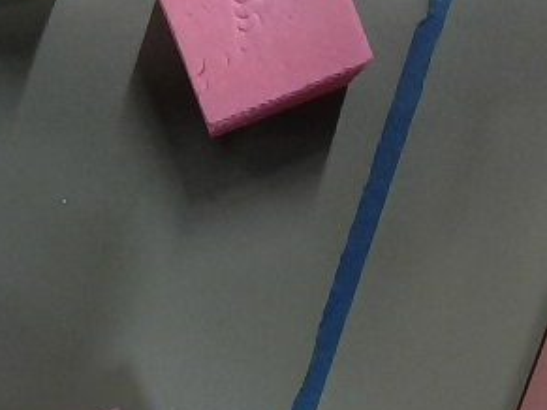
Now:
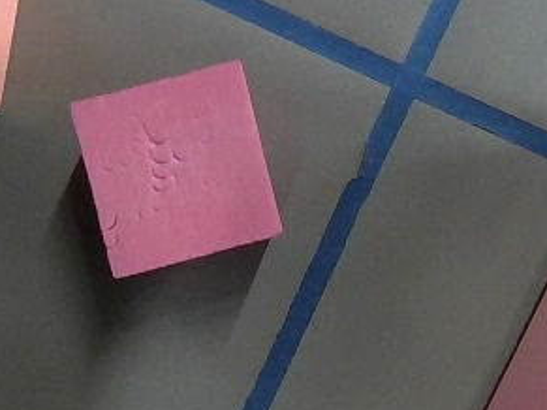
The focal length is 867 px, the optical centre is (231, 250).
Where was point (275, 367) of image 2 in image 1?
[365, 220]
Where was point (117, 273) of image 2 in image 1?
[211, 119]
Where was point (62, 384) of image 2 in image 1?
[155, 262]
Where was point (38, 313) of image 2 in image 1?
[122, 193]
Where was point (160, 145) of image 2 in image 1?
out of view
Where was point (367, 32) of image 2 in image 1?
out of view
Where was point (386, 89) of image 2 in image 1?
out of view
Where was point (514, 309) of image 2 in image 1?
out of view
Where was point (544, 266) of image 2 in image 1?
out of view
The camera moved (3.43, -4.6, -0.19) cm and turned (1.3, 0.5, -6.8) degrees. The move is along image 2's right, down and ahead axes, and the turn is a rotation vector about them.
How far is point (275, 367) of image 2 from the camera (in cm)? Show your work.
In image 1: (365, 220)
Lens distortion: small
Without the rotation = (365, 220) rotated by (-1.3, -0.5, 6.8) degrees = (359, 255)
Disparity in y = 255 - 367 = -112 px
Pixels from centre = 255 - 250 = 5 px
Depth = (focal length · move down - pixels from centre · move ahead) / disparity = (867 · (-4.6) - 5 · (-0.19)) / (-112) = (-3988.2 - (-0.95)) / (-112) = -3987.25 / (-112) = 35.6 cm
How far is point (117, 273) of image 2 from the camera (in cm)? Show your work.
In image 1: (211, 119)
Lens distortion: small
Without the rotation = (211, 119) rotated by (-1.3, -0.5, 6.8) degrees = (218, 137)
Disparity in y = 137 - 273 = -136 px
Pixels from centre = 137 - 250 = -113 px
Depth = (focal length · move down - pixels from centre · move ahead) / disparity = (867 · (-4.6) - (-113) · (-0.19)) / (-136) = (-3988.2 - 21.47) / (-136) = -4009.67 / (-136) = 29.5 cm
